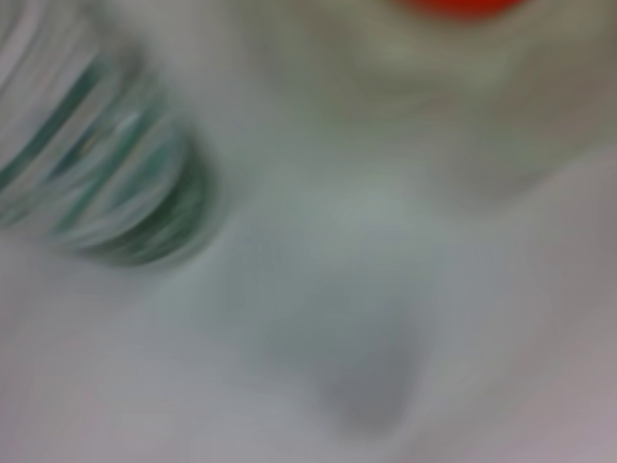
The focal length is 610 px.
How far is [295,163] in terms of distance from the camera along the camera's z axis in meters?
0.257

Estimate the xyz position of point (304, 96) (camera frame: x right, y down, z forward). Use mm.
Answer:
(-1, -58, 260)

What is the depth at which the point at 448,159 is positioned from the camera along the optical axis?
25.6 centimetres

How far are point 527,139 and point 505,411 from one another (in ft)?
0.364

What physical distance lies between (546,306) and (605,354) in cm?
2.9

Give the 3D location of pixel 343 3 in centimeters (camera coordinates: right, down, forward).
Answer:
(1.5, -9.6, 26.0)

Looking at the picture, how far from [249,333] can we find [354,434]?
0.189 ft

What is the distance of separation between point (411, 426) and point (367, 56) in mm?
152

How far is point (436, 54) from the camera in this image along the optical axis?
0.844ft

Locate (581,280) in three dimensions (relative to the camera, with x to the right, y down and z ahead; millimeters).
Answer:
(111, 20, 250)

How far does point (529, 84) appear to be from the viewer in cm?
25.6

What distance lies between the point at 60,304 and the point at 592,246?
0.218m

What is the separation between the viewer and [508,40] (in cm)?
25.8

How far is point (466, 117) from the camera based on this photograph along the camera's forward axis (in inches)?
10.11

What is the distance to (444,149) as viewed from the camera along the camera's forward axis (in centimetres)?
25.6

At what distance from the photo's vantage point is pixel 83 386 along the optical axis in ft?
0.810

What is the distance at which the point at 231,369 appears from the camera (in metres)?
0.247

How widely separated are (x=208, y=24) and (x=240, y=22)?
0.014 metres
